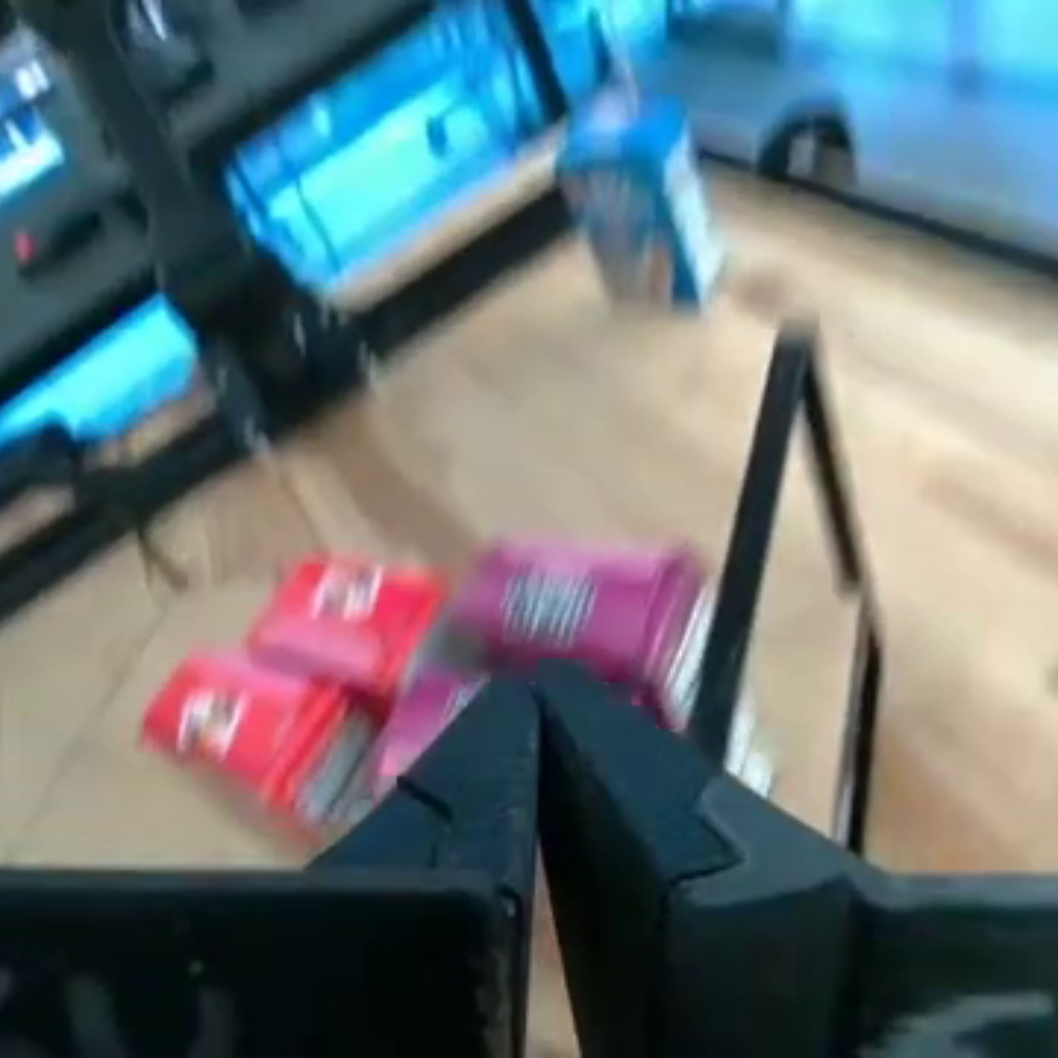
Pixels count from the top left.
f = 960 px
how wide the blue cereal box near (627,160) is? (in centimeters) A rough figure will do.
8 centimeters
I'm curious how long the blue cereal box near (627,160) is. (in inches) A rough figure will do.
5 inches
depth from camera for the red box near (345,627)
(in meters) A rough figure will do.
0.32 meters
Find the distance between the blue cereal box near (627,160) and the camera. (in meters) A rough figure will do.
0.59 meters
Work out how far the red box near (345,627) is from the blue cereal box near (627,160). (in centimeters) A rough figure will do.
40 centimeters
